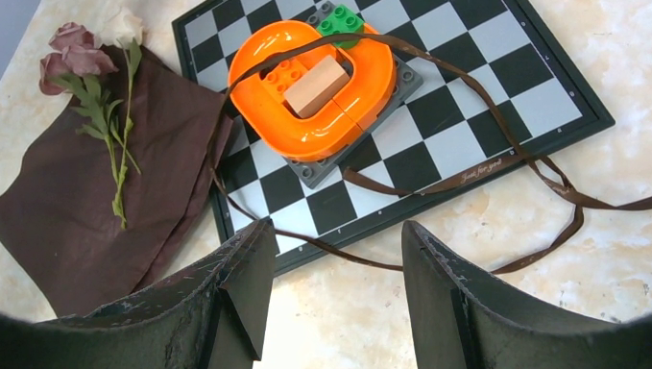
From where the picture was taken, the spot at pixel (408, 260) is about 13.6 cm away.
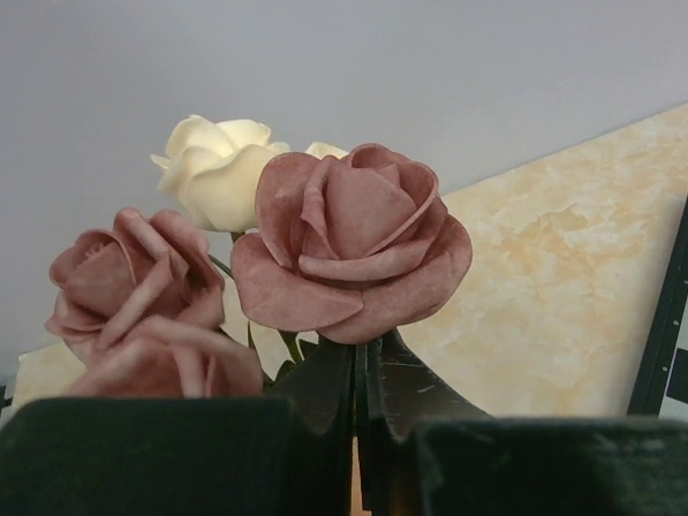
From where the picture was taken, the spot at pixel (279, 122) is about 35.9 cm away.
